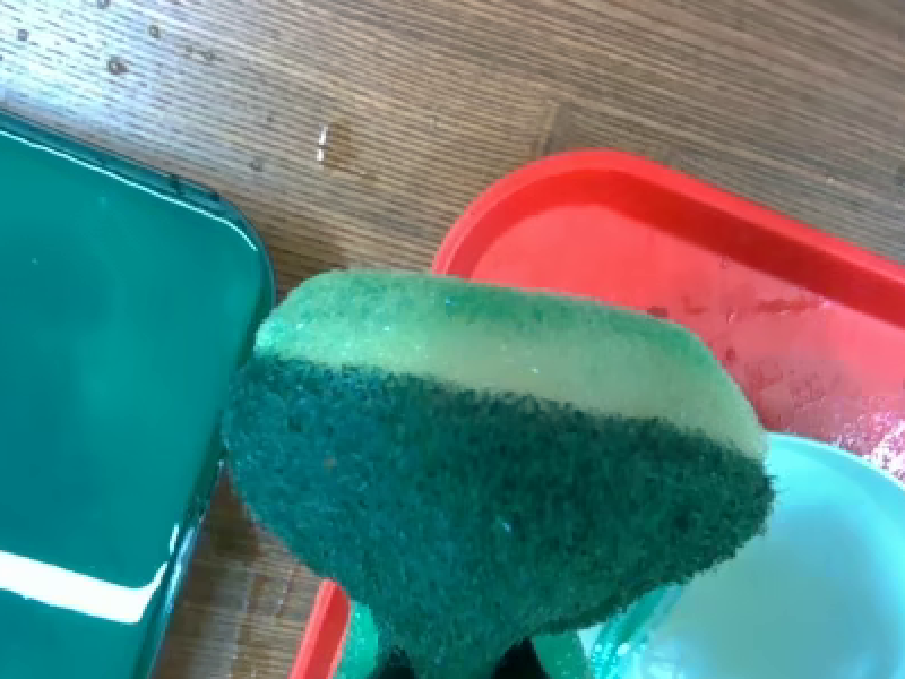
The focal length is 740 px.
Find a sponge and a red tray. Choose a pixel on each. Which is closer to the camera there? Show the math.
Sponge: pixel (496, 440), depth ≈ 6.9 cm
Red tray: pixel (883, 363), depth ≈ 24.3 cm
Compare the depths: 6.9 < 24.3
Closer: sponge
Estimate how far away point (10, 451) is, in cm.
21.9
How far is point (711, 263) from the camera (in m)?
0.227
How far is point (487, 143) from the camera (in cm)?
21.4
